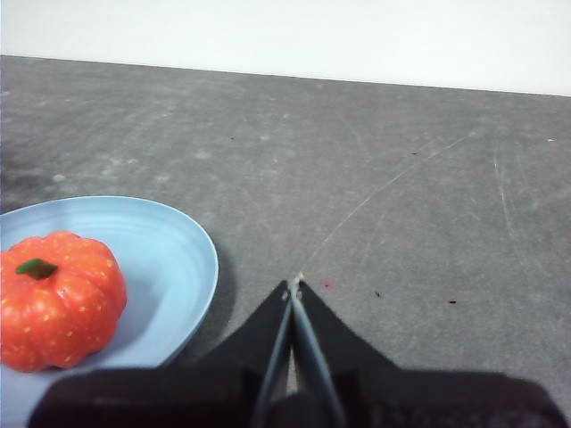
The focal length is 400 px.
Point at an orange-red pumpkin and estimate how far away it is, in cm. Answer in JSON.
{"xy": [56, 300], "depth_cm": 20.1}
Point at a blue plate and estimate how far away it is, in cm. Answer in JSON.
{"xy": [170, 259], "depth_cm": 30.5}
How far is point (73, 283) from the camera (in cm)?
21.0
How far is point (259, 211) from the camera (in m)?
0.371
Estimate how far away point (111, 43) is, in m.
0.743
